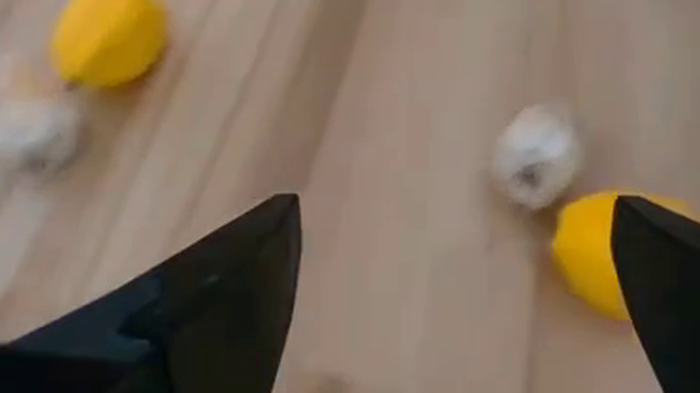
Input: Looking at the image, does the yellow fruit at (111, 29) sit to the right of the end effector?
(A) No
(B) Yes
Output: (A)
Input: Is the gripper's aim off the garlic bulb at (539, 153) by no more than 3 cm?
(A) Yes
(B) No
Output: (B)
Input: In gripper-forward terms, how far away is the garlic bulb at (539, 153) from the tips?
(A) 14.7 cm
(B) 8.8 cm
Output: (A)
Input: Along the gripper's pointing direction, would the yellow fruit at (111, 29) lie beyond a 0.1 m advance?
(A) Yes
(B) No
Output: (A)
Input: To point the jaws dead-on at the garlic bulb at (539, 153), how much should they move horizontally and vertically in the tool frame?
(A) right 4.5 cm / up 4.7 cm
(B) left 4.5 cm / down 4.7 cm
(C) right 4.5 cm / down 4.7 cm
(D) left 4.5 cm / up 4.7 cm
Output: (C)
